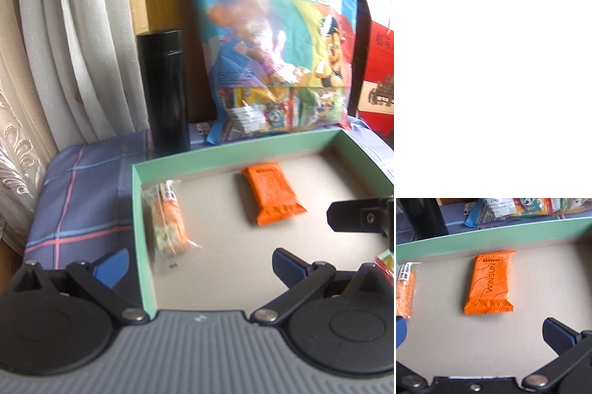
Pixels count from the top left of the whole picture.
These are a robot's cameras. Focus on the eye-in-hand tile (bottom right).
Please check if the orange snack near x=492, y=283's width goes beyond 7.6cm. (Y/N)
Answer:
N.
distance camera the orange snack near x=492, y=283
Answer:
Approximately 298mm.
